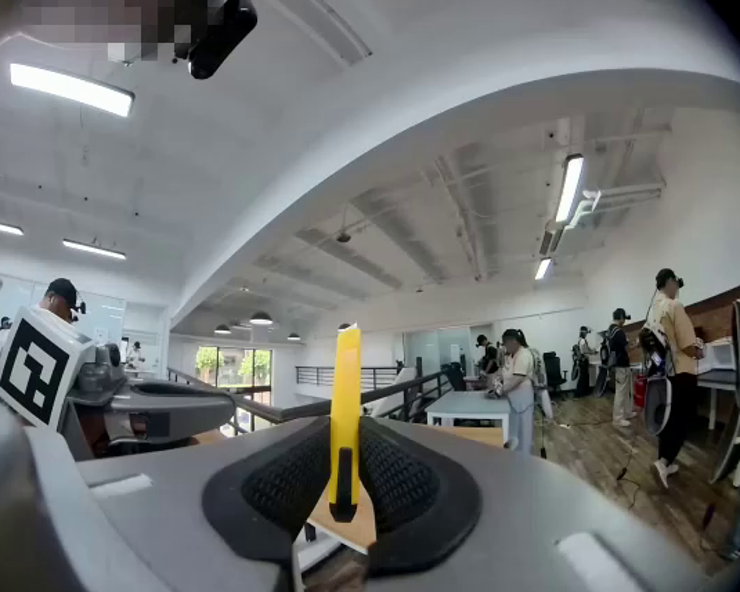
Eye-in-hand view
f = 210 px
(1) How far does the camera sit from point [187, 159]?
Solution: 170.8 centimetres
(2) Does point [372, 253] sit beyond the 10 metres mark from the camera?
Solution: no
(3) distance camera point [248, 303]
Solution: 684.8 centimetres
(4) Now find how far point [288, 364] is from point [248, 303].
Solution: 300.6 centimetres
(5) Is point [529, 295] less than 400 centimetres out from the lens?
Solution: no
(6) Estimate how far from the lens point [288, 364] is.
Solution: 792.5 centimetres
